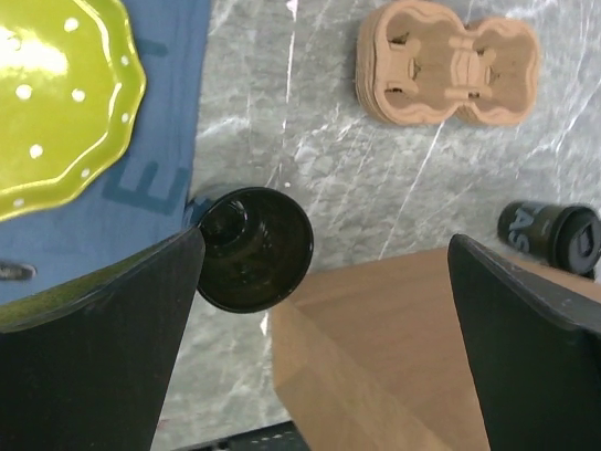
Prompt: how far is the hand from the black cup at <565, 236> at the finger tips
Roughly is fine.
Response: The gap from the gripper tips to the black cup at <565, 236> is around 422 millimetres.

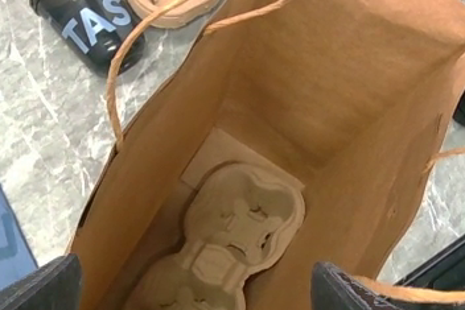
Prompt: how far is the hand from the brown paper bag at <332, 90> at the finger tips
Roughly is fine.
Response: The gap from the gripper tips to the brown paper bag is around 280 millimetres.

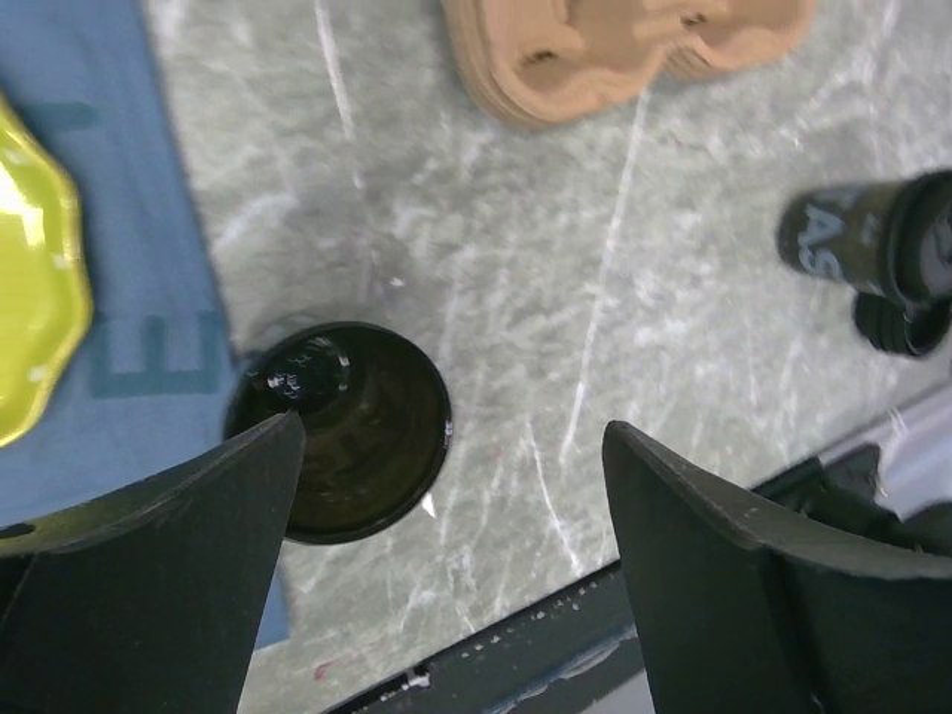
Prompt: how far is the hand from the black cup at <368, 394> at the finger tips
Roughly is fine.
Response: The gap from the gripper tips to the black cup at <368, 394> is around 164 millimetres.

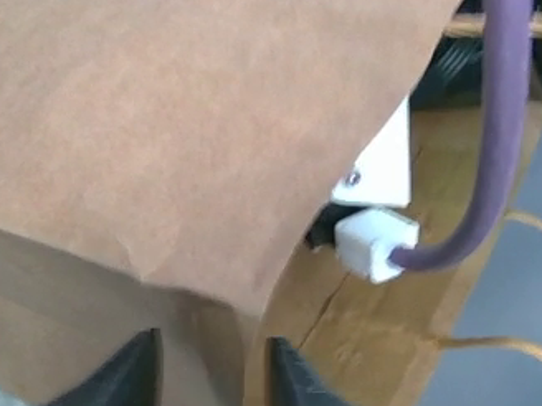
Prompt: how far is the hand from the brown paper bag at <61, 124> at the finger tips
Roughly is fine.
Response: The gap from the gripper tips to the brown paper bag at <61, 124> is around 65 millimetres.

